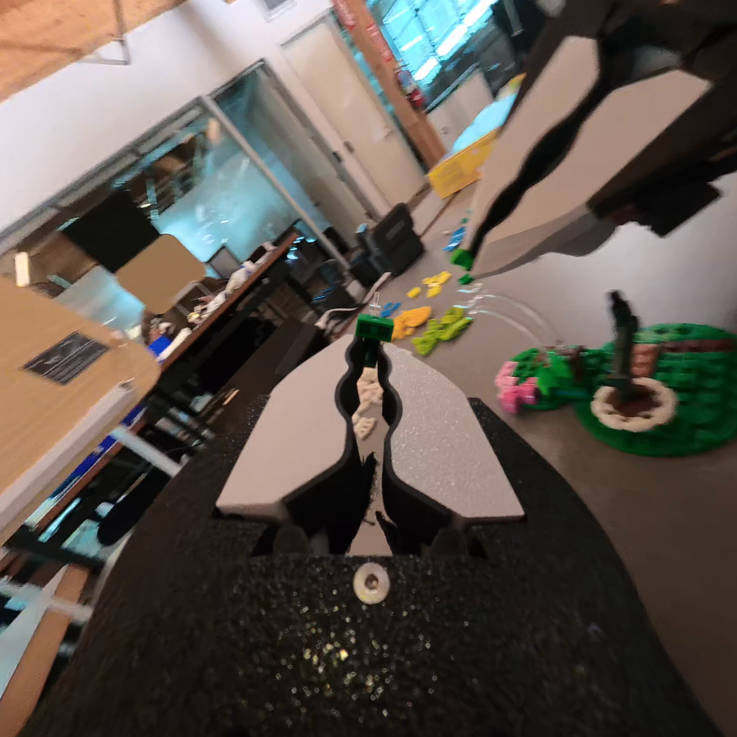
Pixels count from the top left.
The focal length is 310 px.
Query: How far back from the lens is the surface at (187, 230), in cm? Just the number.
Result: 347.7
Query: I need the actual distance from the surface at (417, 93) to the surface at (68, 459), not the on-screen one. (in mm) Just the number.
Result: 4074
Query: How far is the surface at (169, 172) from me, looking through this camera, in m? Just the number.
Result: 3.378
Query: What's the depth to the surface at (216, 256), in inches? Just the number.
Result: 97.6
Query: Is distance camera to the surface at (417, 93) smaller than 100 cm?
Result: no
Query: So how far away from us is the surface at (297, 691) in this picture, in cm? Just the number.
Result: 3.9
